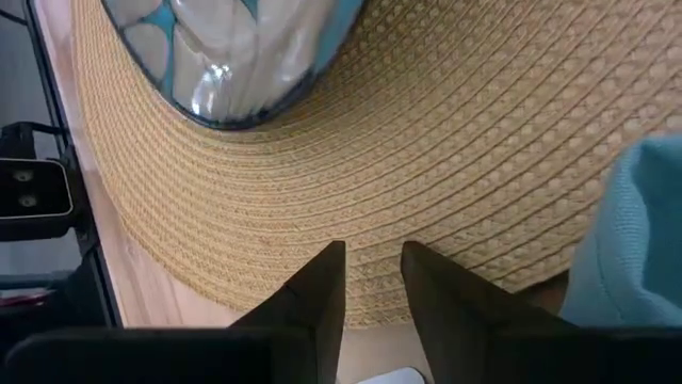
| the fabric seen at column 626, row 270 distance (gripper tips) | 6.2 centimeters |
